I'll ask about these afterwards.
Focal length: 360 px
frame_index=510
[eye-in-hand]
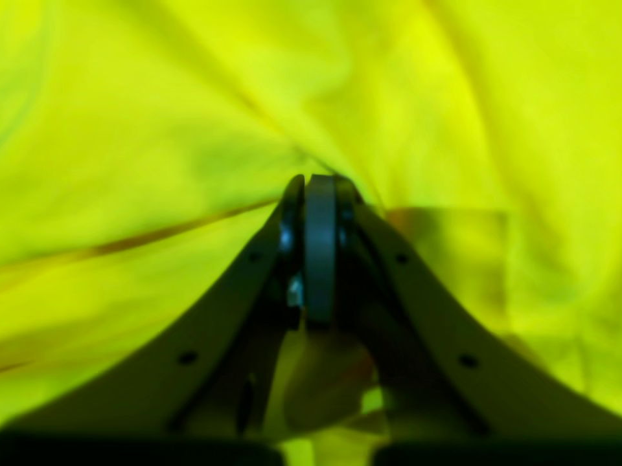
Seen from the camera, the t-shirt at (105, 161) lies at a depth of 125 millimetres.
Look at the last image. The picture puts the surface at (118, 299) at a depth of 128 millimetres.
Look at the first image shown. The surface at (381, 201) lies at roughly 116 millimetres from the camera.
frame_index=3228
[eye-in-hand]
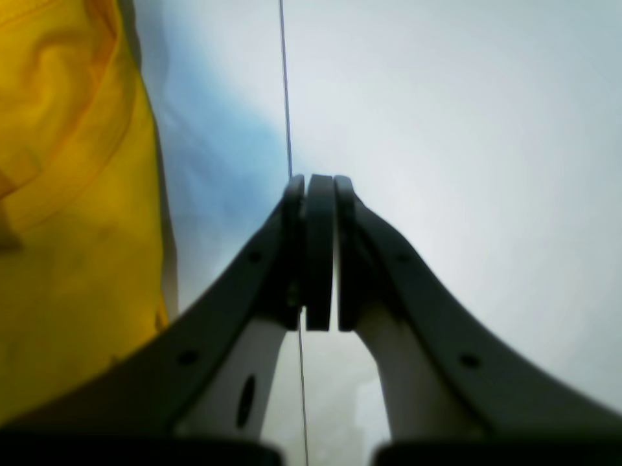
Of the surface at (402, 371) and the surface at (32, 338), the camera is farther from the surface at (32, 338).
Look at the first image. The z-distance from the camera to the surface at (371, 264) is 84 millimetres.
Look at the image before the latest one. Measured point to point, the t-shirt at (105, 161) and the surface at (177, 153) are 26 millimetres apart.
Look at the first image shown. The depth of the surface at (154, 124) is 121 millimetres.
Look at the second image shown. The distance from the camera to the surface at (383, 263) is 80 millimetres.
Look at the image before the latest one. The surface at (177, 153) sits 122 millimetres from the camera.
